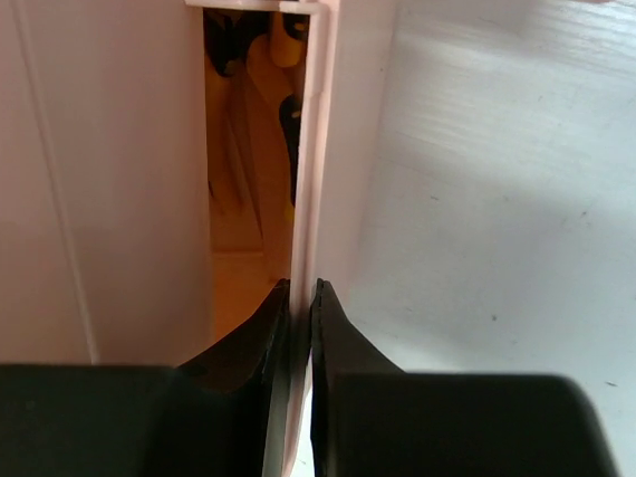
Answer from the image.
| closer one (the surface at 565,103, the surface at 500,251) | The surface at 565,103 |
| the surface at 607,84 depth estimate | 6 in |
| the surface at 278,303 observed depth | 5 in |
